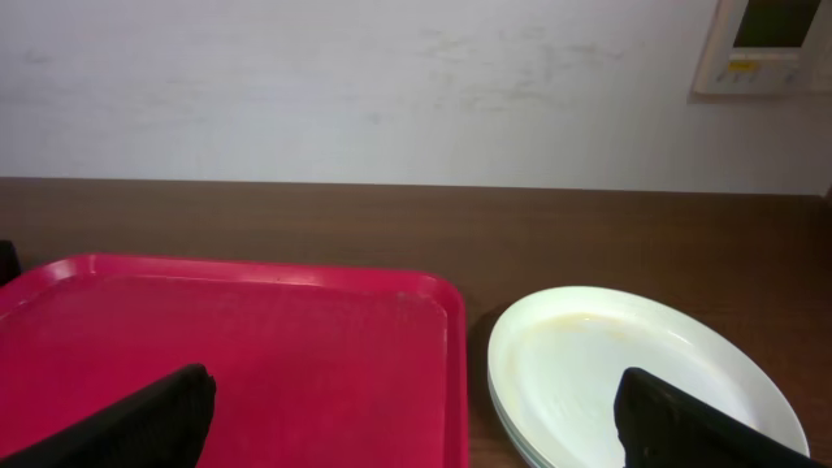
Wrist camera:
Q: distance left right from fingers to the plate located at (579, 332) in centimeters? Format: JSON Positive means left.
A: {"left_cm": -13.3}
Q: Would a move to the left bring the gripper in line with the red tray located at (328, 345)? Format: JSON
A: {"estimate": true}
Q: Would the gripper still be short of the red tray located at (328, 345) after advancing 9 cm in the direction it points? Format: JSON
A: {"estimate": true}
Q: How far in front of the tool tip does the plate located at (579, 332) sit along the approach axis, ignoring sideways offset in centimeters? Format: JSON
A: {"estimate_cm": 20.5}
